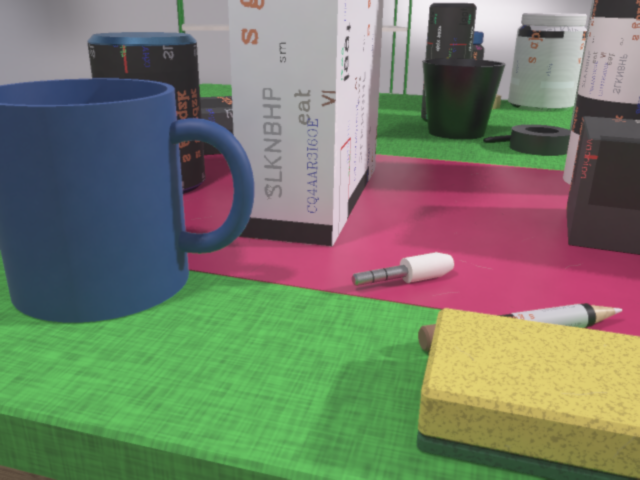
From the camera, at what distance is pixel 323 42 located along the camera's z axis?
0.987 ft

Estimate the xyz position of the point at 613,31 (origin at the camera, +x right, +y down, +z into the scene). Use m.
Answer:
(0.206, -0.147, 0.412)

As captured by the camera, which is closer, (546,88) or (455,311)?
(455,311)

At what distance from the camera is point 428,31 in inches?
26.46

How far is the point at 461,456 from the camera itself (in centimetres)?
18.5

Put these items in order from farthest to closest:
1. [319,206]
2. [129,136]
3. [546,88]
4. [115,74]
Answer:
[546,88], [115,74], [319,206], [129,136]

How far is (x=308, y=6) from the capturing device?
0.296 meters

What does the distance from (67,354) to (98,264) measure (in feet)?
0.129

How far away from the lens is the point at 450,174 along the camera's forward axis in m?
0.491

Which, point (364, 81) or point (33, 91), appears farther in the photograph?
point (364, 81)

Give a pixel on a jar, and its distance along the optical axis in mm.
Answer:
(547, 61), 758 mm

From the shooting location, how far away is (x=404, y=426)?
0.201 meters

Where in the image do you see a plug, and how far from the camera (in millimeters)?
(409, 269), 297 millimeters

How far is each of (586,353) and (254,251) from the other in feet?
0.623

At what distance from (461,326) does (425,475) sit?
0.058 metres

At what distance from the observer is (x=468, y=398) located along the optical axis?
178 mm

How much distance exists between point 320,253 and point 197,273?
0.070 meters

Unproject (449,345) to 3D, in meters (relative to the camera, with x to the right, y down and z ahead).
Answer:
(0.045, 0.037, 0.204)

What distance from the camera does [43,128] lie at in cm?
22.7
